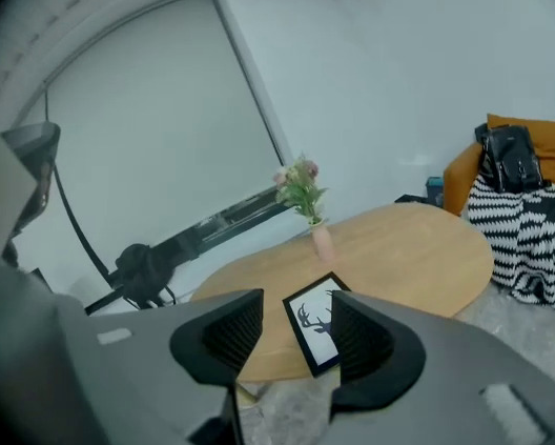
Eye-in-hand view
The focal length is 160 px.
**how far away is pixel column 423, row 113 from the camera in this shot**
Depth: 682 millimetres.

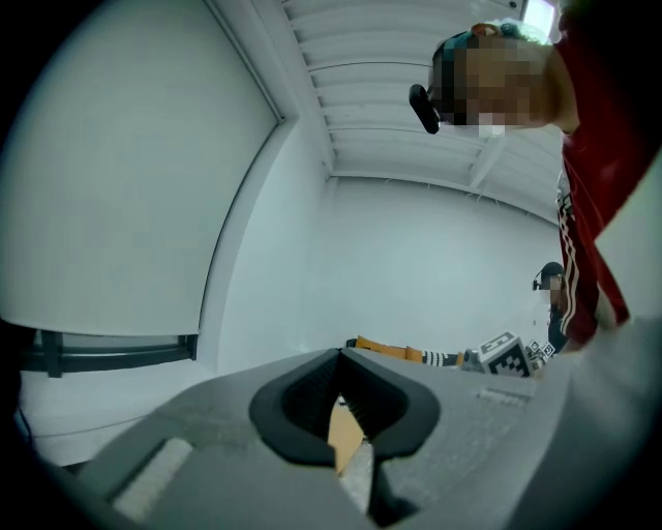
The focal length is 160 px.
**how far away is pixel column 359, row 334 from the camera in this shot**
Depth: 1499 millimetres.

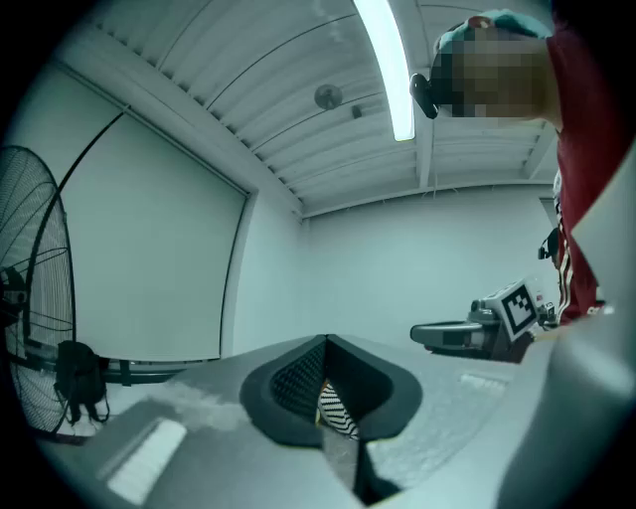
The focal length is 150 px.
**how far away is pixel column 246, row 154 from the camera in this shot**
Depth: 1388 millimetres.

